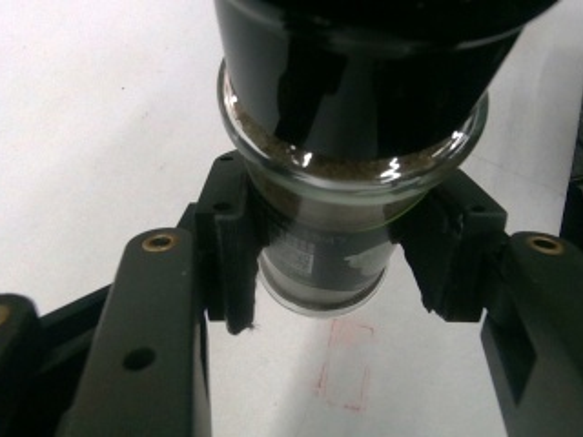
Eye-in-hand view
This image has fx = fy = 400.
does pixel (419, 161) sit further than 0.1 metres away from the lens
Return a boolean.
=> false
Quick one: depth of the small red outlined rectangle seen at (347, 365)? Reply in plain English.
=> 0.211 metres, roughly.
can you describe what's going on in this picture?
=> a black two-fingered gripper is holding a clear glass jar with a big black top, seen from above. there's a dark label on the jar and some brownish stuff inside. below it is a white surface with some faint red marks.
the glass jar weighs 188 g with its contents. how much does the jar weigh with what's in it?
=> it weighs 188 g.
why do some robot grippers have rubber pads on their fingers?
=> the rubber adds friction so things don't slip out as easily.
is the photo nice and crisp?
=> not really, it's a bit soft and grainy.
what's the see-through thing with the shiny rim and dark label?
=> a glass jar
